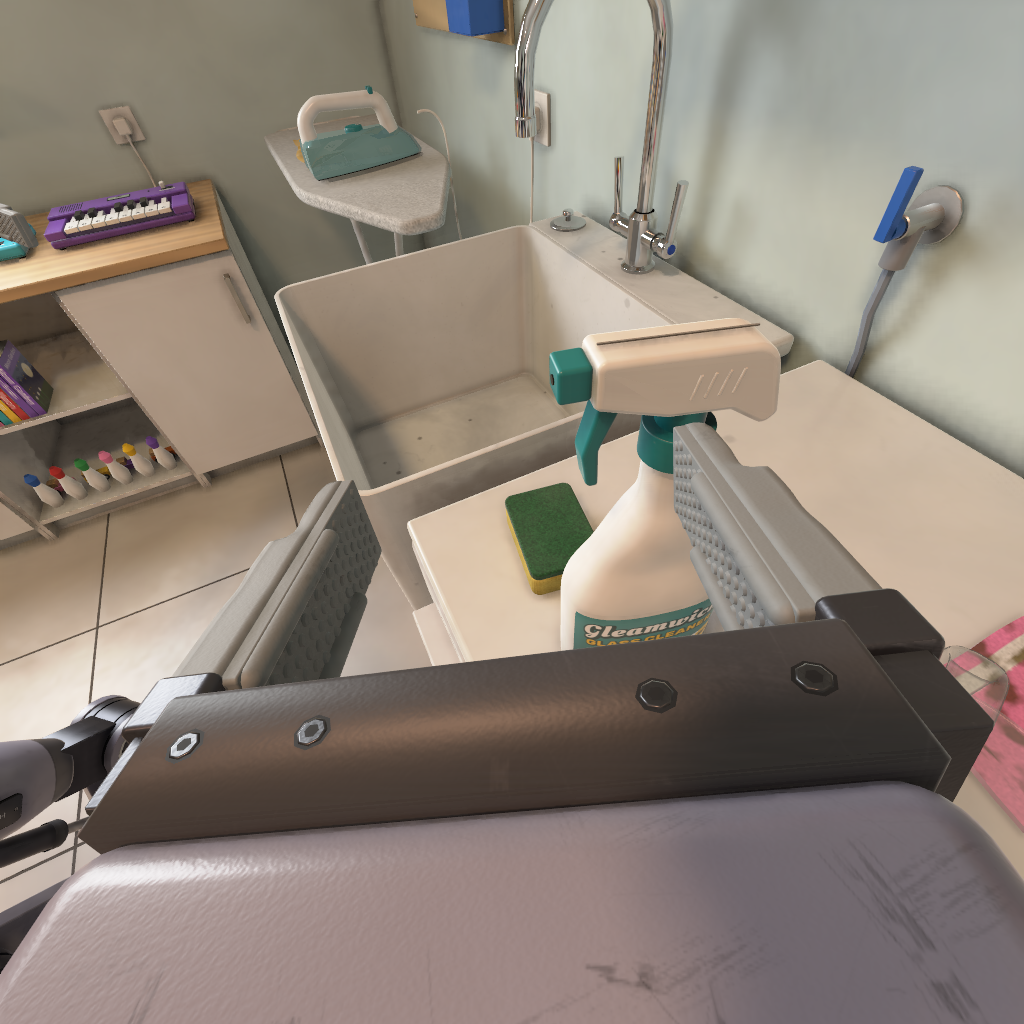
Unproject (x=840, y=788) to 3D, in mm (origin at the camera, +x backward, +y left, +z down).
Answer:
(-48, -32, 27)

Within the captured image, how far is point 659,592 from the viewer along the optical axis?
0.289 meters

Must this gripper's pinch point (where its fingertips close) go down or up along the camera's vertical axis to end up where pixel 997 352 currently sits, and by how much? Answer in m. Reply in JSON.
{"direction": "up", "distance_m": 0.145}

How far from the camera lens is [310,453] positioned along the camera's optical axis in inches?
74.02

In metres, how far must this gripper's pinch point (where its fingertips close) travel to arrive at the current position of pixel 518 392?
1.003

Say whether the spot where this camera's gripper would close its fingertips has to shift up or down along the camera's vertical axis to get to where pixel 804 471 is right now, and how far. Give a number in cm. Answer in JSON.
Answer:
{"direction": "up", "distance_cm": 3.5}

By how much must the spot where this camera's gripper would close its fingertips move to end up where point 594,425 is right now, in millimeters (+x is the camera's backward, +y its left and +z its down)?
(-55, -33, -30)

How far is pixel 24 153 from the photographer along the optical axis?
1.464 meters

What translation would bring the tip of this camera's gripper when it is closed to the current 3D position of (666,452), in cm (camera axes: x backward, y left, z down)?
(-6.6, -6.7, -2.0)

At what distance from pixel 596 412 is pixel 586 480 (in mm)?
38

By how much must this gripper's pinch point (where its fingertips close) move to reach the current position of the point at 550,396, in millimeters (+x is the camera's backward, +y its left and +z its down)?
(-947, -84, -250)

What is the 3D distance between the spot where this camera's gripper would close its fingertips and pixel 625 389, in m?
0.069

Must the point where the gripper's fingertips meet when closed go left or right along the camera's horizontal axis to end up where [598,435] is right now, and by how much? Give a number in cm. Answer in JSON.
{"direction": "right", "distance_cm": 3.6}

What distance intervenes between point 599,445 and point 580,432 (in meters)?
0.011

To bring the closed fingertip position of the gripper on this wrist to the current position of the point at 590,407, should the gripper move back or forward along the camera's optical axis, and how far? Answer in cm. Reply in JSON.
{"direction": "forward", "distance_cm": 5.7}

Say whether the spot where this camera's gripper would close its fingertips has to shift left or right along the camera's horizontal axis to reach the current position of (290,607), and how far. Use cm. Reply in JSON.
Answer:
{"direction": "left", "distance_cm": 4.8}

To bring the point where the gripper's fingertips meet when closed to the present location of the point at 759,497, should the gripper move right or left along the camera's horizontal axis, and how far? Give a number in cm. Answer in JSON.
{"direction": "right", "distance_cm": 5.0}

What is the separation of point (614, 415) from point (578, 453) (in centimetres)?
2.8

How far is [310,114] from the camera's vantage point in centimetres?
108.9

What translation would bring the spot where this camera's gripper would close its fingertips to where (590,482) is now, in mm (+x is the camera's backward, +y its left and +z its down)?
(-80, -36, -8)
